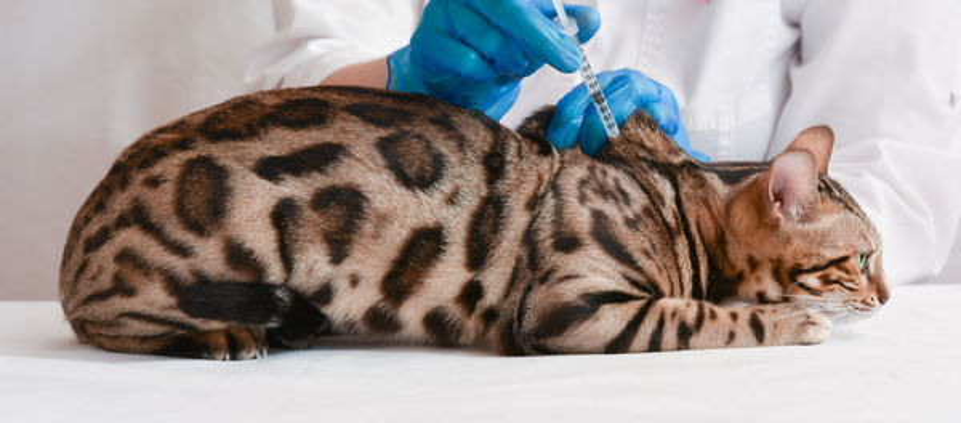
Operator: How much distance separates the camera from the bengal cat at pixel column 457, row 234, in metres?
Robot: 0.707
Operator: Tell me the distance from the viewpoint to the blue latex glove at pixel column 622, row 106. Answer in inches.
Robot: 31.4
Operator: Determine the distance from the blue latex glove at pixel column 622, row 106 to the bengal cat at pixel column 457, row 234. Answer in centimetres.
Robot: 15.2
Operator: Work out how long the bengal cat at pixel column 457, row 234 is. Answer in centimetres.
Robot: 42.6
